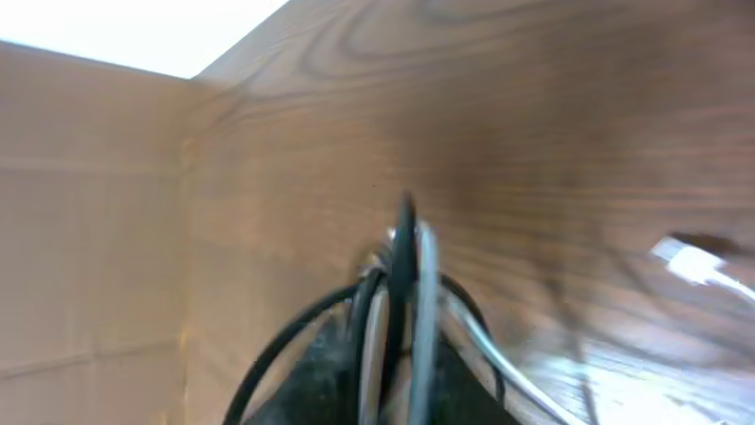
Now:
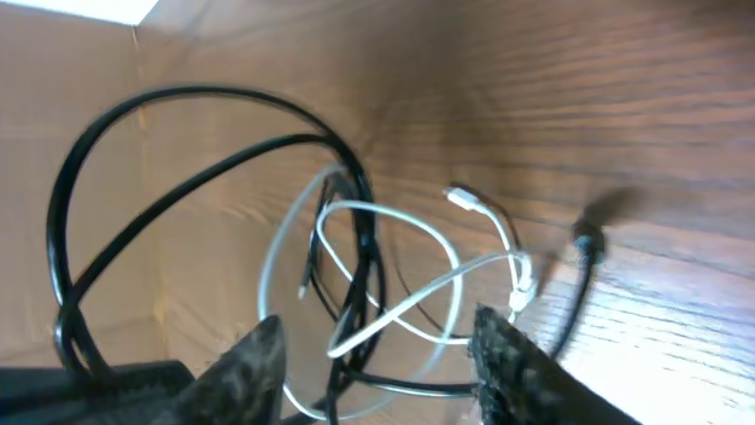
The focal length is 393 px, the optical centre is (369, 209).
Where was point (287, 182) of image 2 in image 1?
[318, 227]
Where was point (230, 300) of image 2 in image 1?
[254, 330]
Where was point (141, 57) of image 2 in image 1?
[192, 105]
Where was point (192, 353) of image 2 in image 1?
[209, 380]
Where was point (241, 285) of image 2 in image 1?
[266, 317]
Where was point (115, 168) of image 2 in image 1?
[157, 201]
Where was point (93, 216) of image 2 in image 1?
[132, 243]
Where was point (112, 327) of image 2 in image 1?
[136, 350]
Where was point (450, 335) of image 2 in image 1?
hidden
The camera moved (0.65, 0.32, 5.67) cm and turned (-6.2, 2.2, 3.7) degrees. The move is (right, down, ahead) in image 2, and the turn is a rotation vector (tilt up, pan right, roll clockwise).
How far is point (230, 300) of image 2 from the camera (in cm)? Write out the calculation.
Same point in image 1: (254, 330)
Lens distortion: small
Without the rotation = (254, 330) rotated by (6.2, -2.2, -3.7) degrees = (247, 293)
Disparity in x = 247 − 230 = 17 px
Pixels from centre = 247 − 369 = -122 px
Depth = (focal length × move right − pixels from centre × move ahead) ÷ disparity = (393 × 0.65 − (-122) × 5.67) ÷ 17 = (255.45 − (-691.74)) ÷ 17 = 947.19 ÷ 17 = 55.7 cm
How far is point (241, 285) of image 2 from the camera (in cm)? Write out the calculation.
Same point in image 1: (266, 317)
Lens distortion: small
Without the rotation = (266, 317) rotated by (6.2, -2.2, -3.7) degrees = (258, 280)
Disparity in x = 258 − 241 = 17 px
Pixels from centre = 258 − 369 = -111 px
Depth = (focal length × move right − pixels from centre × move ahead) ÷ disparity = (393 × 0.65 − (-111) × 5.67) ÷ 17 = (255.45 − (-629.37)) ÷ 17 = 884.82 ÷ 17 = 52.0 cm
